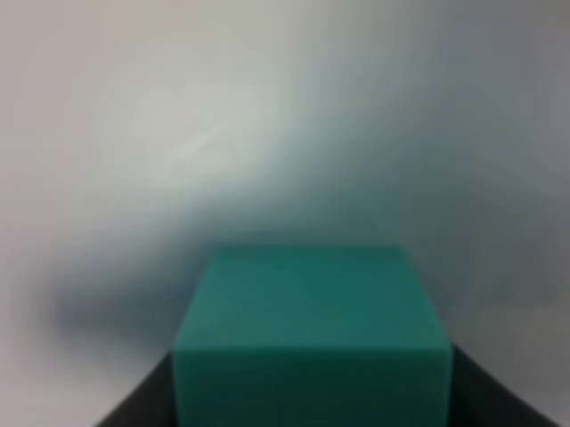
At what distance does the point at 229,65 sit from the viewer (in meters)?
0.109

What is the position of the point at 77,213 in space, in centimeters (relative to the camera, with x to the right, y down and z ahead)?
(-4.6, -0.1, 12.1)

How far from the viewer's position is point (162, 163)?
4.60 inches

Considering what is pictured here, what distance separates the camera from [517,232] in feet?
0.374

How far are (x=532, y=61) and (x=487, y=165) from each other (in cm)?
2.1

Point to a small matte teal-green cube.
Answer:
(307, 330)

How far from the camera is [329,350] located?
8.7cm

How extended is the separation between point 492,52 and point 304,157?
4.2 centimetres

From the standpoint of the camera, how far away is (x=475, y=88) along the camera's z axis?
4.17 inches

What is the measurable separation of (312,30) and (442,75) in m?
0.027

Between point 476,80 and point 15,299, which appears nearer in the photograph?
point 476,80

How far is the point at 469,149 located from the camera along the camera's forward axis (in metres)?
0.109

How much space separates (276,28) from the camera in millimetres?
105

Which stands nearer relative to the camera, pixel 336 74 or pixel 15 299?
pixel 336 74

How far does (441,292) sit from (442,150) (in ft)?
0.107

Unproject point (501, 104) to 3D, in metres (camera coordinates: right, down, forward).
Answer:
(0.043, -0.022, 0.106)

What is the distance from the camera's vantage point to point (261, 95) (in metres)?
0.111
